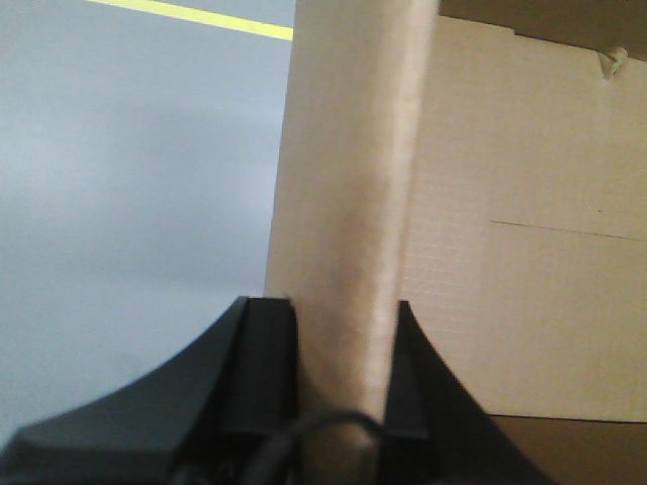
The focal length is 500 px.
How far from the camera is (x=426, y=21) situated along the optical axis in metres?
0.077

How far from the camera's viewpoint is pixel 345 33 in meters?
0.101

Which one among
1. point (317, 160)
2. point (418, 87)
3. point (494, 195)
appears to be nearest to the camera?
point (418, 87)

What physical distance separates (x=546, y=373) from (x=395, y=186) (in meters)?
0.322

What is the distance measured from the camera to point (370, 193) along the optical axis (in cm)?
8.1

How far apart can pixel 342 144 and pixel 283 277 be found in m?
0.052

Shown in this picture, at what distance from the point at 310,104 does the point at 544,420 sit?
32.9 centimetres

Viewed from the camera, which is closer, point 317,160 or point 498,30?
point 317,160

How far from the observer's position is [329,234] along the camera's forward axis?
0.311 ft

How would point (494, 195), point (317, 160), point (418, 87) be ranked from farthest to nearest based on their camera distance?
1. point (494, 195)
2. point (317, 160)
3. point (418, 87)

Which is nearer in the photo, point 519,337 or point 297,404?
point 297,404

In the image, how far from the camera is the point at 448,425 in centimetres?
7.2

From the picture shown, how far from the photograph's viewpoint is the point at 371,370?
77 millimetres

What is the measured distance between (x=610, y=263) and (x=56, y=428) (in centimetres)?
39.0

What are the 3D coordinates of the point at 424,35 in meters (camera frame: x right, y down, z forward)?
(0.017, -0.028, 0.078)

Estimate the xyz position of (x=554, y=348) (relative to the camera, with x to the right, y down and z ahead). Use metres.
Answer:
(0.161, 0.086, 0.336)

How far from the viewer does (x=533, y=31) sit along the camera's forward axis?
0.351 m

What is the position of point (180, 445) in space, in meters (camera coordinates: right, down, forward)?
(-0.015, 0.026, 0.057)

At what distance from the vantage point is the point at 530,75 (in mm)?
345

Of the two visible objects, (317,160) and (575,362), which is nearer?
(317,160)

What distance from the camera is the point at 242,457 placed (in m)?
0.075

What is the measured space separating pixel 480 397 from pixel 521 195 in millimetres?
143

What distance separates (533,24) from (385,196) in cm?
32.8
